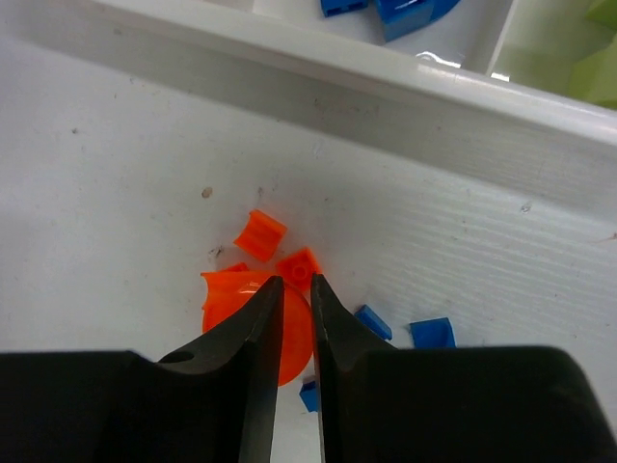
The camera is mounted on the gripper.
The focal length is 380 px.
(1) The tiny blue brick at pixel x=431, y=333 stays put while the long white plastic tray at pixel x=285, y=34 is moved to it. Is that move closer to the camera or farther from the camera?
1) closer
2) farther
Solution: 2)
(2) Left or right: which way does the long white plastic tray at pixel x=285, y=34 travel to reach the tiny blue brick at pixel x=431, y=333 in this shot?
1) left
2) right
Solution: 2)
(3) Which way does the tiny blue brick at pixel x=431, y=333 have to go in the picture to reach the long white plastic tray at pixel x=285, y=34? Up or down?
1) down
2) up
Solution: 2)
